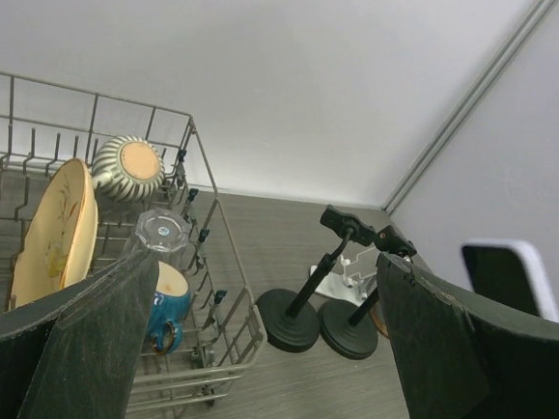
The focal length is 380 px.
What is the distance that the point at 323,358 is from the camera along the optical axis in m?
0.575

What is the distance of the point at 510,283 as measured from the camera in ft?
0.876

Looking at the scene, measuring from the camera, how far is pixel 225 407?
0.455 meters

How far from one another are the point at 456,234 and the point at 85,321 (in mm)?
959

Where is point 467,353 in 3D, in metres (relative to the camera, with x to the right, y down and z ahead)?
(0.041, 0.032, 0.082)

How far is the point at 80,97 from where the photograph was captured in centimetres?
58.8

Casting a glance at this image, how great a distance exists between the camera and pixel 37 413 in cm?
7.2

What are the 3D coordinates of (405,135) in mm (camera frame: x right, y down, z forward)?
(307, -181, 933)

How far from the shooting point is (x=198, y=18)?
1.911ft

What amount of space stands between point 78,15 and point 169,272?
0.386m

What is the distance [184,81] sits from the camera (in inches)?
25.27

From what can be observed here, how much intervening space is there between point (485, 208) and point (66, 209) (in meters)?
0.839

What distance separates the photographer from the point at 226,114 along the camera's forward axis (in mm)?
714

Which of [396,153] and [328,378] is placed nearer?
[328,378]

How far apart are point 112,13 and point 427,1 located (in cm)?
55.2

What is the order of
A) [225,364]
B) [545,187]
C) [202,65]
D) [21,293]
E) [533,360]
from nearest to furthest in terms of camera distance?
[533,360] → [21,293] → [225,364] → [202,65] → [545,187]

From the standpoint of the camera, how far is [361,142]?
89.5 centimetres

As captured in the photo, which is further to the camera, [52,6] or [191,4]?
[191,4]

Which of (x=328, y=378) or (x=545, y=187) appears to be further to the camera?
(x=545, y=187)

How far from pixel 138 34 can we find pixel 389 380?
66.1 centimetres

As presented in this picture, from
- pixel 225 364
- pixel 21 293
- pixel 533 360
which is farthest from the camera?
pixel 225 364

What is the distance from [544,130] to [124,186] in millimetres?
813

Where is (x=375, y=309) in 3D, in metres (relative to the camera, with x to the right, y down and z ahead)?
(0.176, 0.185, 0.698)
